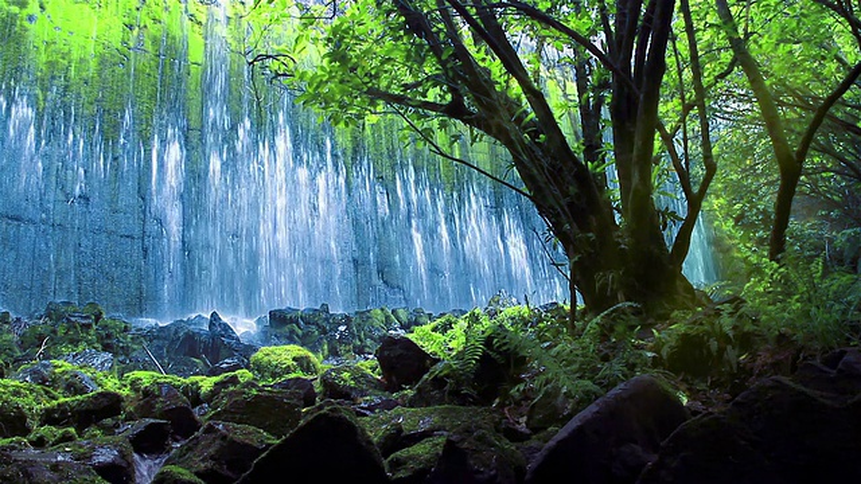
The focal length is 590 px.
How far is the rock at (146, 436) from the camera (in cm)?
404.7
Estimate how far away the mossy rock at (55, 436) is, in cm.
426.6
